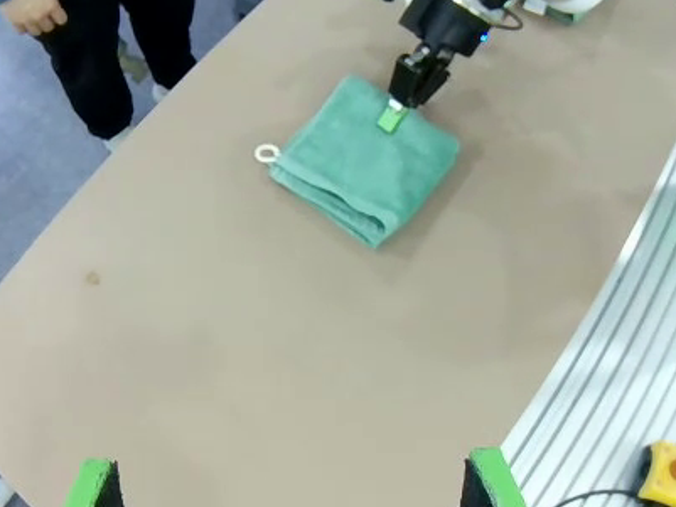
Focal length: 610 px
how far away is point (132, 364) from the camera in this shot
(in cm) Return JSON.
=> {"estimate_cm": 66.7}
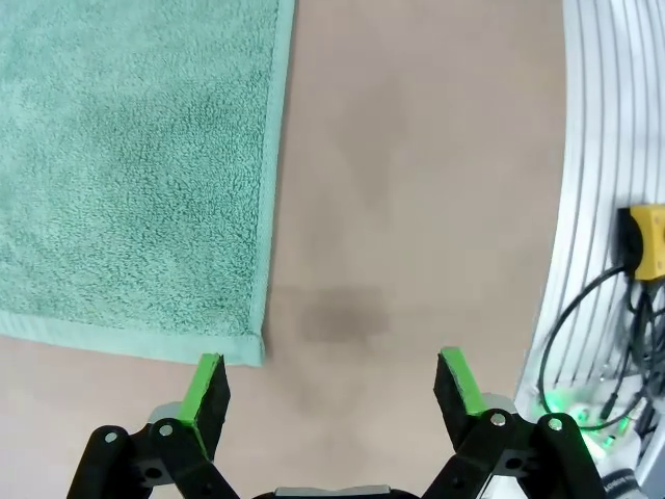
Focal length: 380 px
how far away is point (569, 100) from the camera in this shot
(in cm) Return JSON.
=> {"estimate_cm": 31.4}
